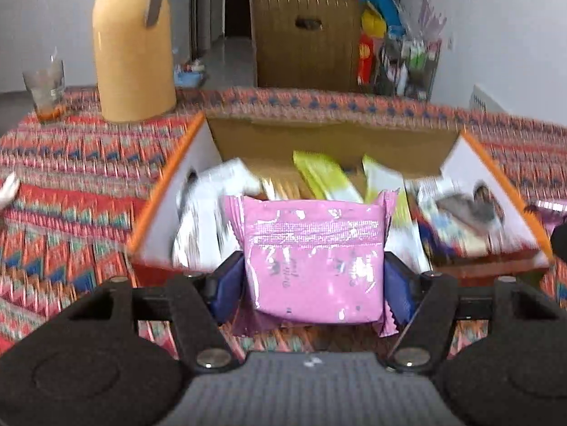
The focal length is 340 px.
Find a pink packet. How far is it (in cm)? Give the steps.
Location: (313, 256)
Endpoints: (245, 262), (383, 258)
Span in pixels = sqrt((383 - 245)^2 + (262 - 258)^2) = 138 px
Real span: about 5.8 cm
Distance = focal length * real span / span in pixels = 340 * 5.8 / 138 = 14.3 cm
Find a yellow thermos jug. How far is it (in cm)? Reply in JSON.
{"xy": [131, 14], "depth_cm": 40.5}
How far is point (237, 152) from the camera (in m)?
0.41
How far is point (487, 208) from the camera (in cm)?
28.5
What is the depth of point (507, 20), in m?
1.16
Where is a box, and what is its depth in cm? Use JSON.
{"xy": [265, 143], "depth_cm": 40.0}
